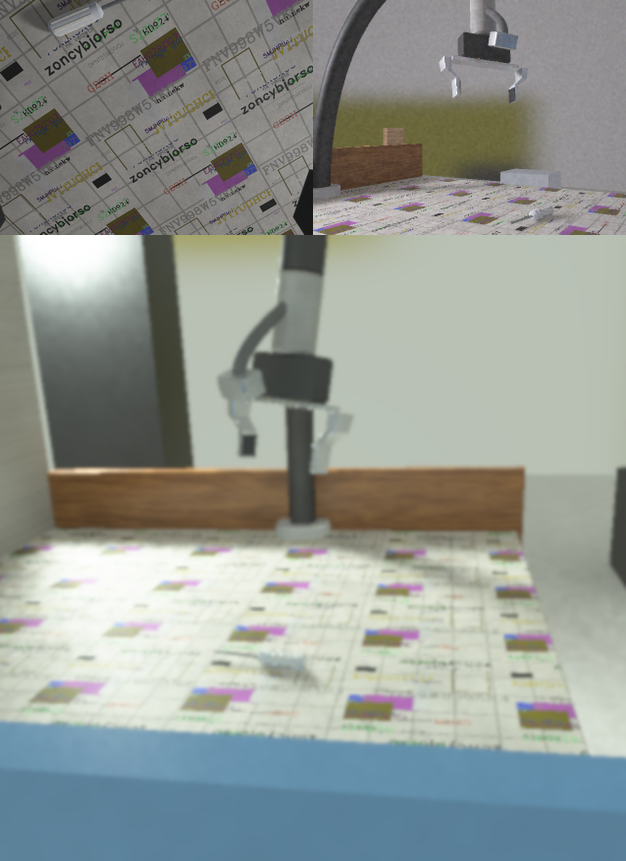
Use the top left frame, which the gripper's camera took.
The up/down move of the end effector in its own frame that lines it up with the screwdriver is 0.041 m up.
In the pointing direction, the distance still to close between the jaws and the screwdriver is 0.182 m.
